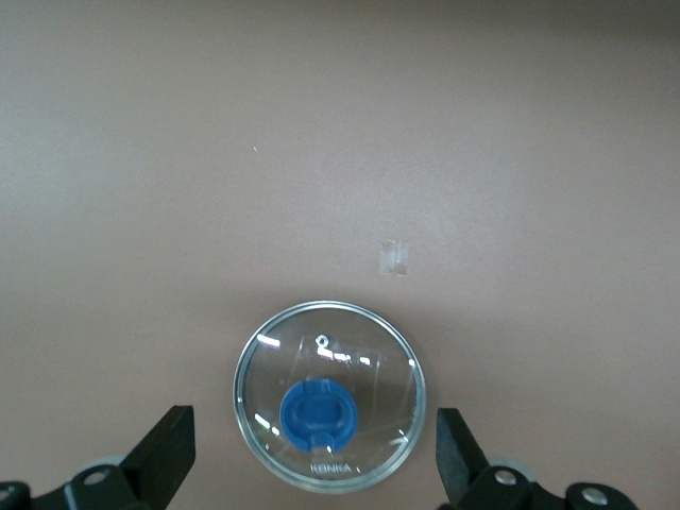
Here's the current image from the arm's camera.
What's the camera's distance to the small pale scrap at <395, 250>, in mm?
approximately 362 mm
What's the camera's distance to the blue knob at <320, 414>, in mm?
approximately 321 mm
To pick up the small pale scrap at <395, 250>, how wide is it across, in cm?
approximately 2.3 cm
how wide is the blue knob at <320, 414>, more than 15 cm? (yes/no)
no
